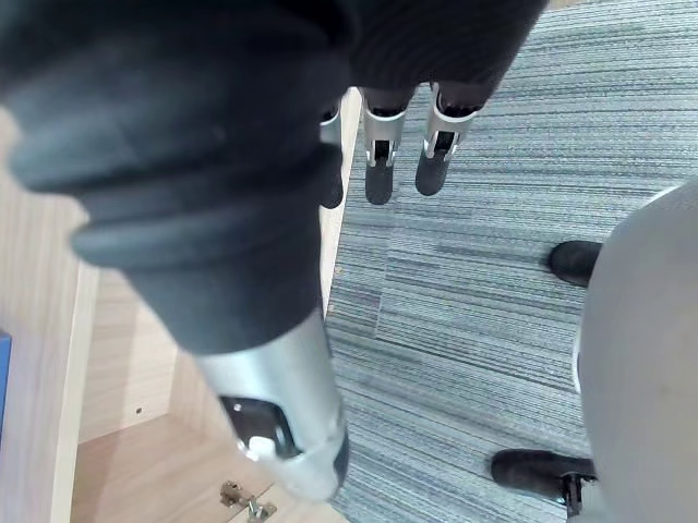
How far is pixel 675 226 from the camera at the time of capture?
0.416ft

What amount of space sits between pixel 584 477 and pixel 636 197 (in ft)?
1.35

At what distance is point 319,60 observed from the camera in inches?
1.84

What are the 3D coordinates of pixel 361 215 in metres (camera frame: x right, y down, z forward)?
(0.046, -0.122, 0.686)

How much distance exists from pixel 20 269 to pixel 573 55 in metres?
0.81

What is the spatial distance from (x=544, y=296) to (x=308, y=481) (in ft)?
1.86

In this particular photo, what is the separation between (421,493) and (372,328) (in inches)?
12.19

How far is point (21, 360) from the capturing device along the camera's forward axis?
35.4 centimetres

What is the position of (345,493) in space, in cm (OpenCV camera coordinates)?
(1.3, 44.8, 67.9)

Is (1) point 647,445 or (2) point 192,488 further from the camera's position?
(2) point 192,488

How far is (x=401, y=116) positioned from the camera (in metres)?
0.14

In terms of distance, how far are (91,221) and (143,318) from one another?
0.78 m

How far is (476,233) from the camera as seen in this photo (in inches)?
22.83

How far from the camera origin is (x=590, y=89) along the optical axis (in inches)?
20.02

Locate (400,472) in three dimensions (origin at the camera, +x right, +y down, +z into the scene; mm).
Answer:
(117, 375, 627)

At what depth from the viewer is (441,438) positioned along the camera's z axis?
1.952ft

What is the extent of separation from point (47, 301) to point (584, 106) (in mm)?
754

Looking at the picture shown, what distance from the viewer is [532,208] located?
1.775ft

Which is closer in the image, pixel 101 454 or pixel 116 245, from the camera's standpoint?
pixel 116 245

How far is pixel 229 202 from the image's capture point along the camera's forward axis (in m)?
0.04

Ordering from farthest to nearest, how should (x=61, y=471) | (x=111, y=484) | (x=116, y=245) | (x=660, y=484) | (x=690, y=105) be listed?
(x=111, y=484), (x=690, y=105), (x=61, y=471), (x=660, y=484), (x=116, y=245)

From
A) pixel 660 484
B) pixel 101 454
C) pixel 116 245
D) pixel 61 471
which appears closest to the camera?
pixel 116 245

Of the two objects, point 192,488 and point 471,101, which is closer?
point 471,101
